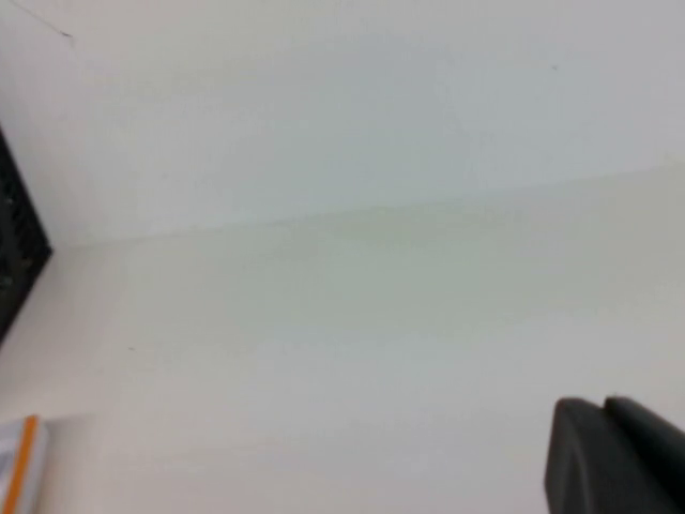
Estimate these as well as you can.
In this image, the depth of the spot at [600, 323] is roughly 455 mm.
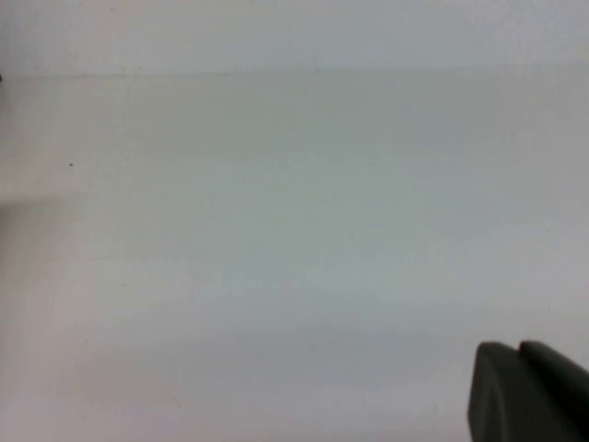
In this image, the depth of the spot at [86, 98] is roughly 507 mm.
